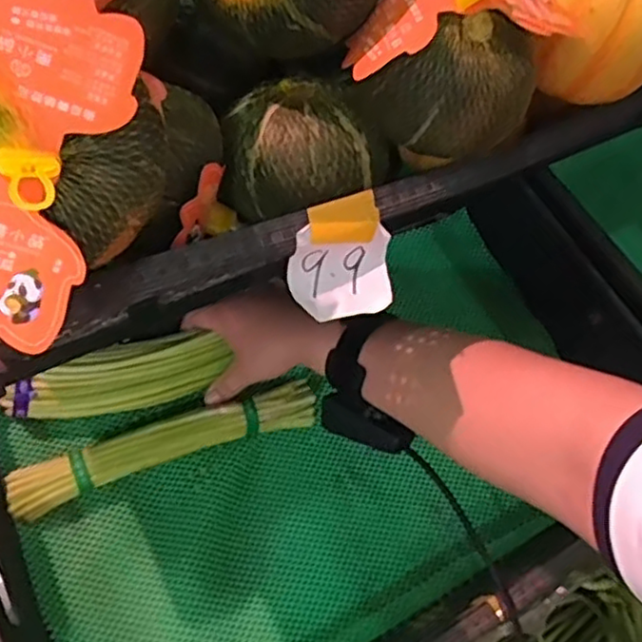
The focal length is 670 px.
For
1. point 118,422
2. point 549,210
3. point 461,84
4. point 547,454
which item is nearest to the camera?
point 461,84

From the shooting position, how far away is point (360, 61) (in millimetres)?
333

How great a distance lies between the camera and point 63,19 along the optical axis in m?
0.244

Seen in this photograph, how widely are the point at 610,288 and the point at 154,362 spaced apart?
44.0 centimetres

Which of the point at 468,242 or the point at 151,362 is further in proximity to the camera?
the point at 468,242

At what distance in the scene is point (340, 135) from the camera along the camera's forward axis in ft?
1.203

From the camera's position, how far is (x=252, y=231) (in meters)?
0.326

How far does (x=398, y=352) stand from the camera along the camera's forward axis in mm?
450

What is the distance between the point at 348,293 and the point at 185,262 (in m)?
0.090

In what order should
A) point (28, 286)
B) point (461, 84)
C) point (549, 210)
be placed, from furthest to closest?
point (549, 210) > point (461, 84) > point (28, 286)

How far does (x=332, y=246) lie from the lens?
35.0cm

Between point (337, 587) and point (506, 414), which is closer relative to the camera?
point (506, 414)

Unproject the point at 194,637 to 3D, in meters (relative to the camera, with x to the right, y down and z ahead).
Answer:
(-0.096, 0.241, 0.518)

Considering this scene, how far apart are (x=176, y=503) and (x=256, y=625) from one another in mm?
116

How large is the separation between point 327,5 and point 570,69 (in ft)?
0.511

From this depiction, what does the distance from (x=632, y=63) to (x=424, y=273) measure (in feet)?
1.239

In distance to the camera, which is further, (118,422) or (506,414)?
(118,422)

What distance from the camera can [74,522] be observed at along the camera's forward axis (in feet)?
1.781

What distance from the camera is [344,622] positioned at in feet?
1.782

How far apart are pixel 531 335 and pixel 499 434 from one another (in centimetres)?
35.5

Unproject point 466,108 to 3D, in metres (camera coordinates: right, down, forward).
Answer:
(0.075, -0.109, 0.343)

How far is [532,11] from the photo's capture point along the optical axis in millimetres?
337

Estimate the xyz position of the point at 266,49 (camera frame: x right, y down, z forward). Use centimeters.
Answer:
(-2.8, -14.1, 34.7)
